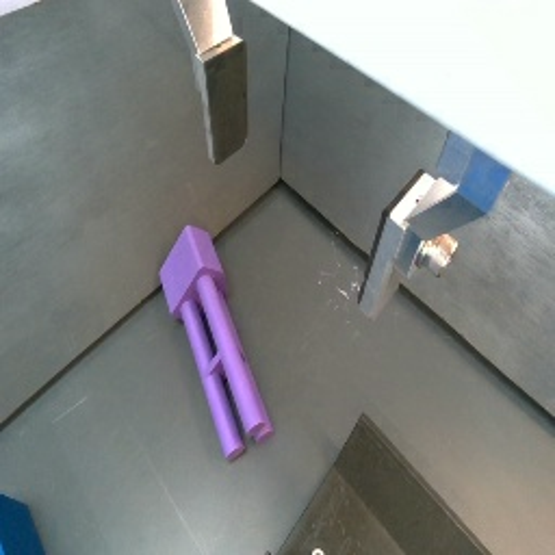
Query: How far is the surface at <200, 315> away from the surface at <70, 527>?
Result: 6.1 inches
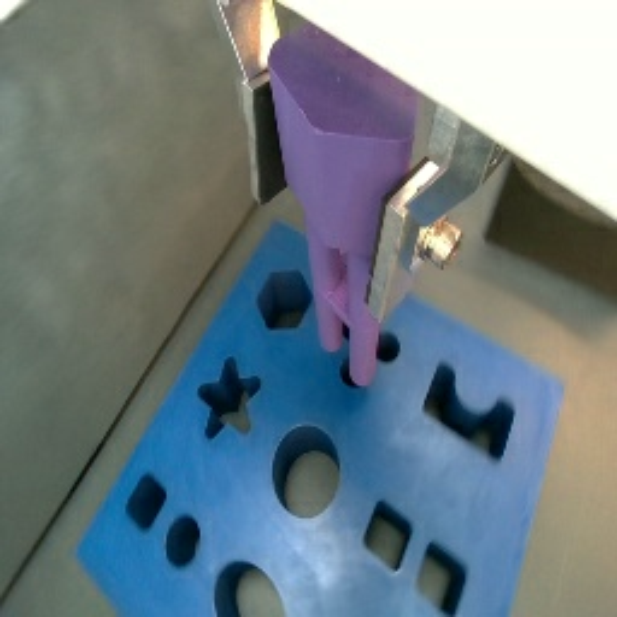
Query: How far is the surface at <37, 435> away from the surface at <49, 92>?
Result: 7.9 inches
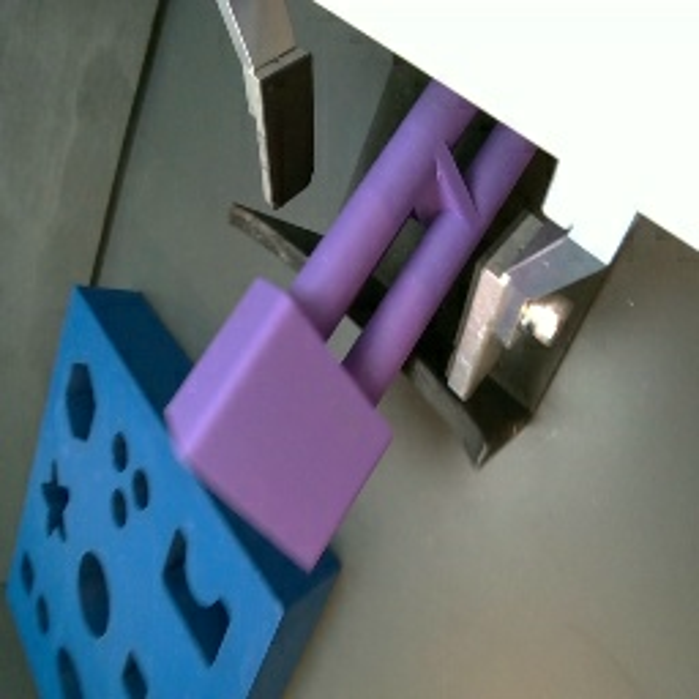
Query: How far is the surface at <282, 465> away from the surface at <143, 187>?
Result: 11.2 inches
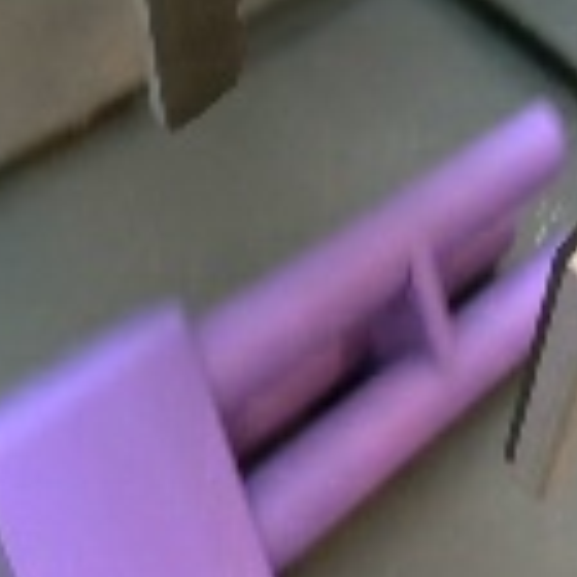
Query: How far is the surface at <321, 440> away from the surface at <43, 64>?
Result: 5.0 inches
